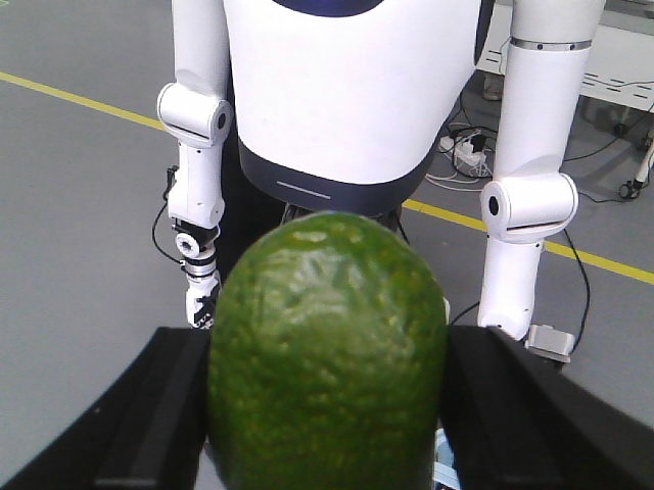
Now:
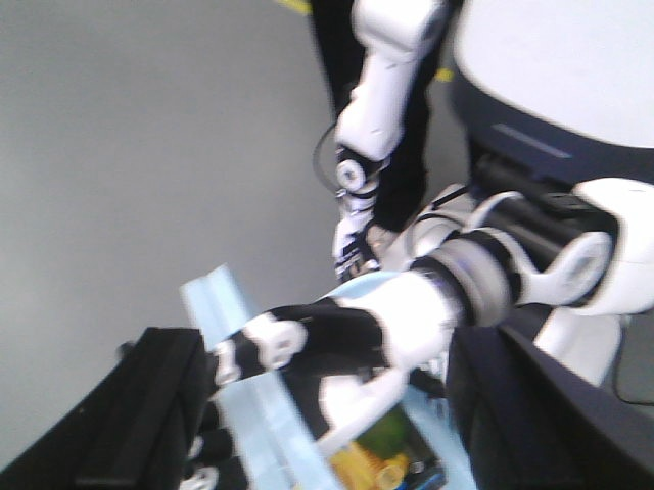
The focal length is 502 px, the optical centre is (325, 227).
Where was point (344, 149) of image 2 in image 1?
[178, 222]
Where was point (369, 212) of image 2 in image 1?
[212, 277]
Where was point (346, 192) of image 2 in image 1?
[187, 261]
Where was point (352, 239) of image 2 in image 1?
[201, 304]
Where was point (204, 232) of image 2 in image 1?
[57, 341]
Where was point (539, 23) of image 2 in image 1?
[280, 107]
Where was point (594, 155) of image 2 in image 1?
[343, 192]
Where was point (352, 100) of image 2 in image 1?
[174, 182]
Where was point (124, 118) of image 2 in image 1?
out of view
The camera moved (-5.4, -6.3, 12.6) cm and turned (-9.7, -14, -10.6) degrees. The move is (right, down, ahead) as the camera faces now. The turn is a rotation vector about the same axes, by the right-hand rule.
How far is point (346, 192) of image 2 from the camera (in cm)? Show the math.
Match in image 1: (187, 261)
Lens distortion: small
Without the rotation = (187, 261) rotated by (9.7, 14, 10.6) degrees = (316, 162)
Disparity in x = 316 - 346 = -30 px
Pixels from centre = 316 - 325 = -9 px
Depth = (focal length · move right - pixels from centre · move ahead) / disparity = (502 · (-5.4) - (-9) · 12.6) / (-30) = (-2710.8 - (-113.4)) / (-30) = -2597.4 / (-30) = 86.6 cm
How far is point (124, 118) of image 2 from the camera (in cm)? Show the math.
Match in image 1: out of view, so can't triangulate
Depth ≈ 175.2 cm
